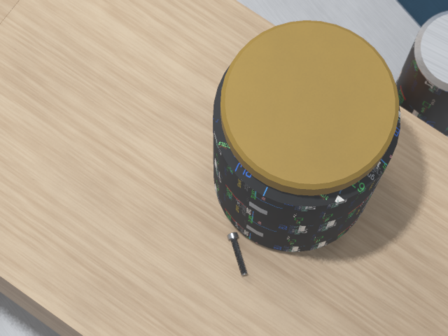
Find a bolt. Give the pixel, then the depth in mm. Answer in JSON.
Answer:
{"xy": [237, 252], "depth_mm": 626}

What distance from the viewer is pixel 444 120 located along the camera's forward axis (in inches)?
35.34

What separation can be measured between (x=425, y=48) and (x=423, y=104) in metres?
0.056

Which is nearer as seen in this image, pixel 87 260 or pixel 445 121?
pixel 87 260

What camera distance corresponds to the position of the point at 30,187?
64.0cm

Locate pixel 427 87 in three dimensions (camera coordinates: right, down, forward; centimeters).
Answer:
(15.2, -6.0, 84.9)

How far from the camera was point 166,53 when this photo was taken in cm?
66.2

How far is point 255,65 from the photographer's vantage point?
0.520 m

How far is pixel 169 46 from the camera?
2.177 ft

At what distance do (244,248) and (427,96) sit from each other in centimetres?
28.9

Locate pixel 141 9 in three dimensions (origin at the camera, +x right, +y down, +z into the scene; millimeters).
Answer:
(-49, -94, 670)

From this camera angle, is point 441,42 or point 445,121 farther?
point 445,121

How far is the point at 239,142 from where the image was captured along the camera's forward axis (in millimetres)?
510

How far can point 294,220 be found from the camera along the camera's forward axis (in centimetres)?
55.1

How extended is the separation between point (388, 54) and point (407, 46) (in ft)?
0.058

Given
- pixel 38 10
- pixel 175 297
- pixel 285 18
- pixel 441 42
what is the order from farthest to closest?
pixel 285 18, pixel 441 42, pixel 38 10, pixel 175 297

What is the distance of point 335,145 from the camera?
51.0 centimetres

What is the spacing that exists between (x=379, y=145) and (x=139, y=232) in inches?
6.93
